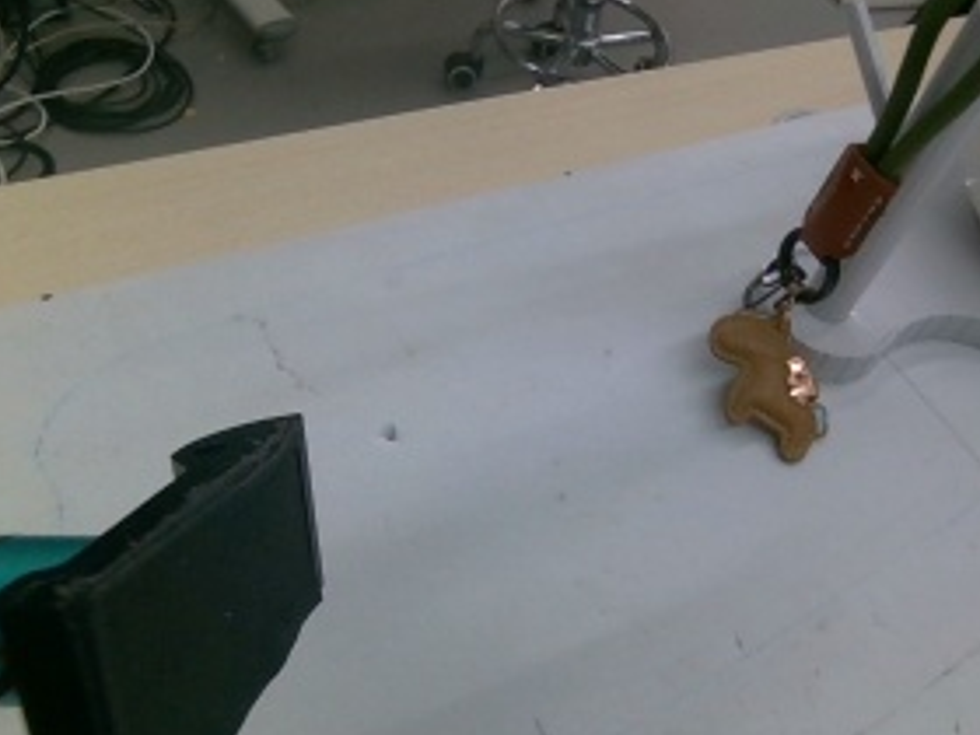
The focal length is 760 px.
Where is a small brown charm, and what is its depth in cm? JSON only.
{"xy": [775, 390], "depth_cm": 27.0}
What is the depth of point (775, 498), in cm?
26.0
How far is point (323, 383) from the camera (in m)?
0.250
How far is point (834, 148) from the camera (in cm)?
38.1
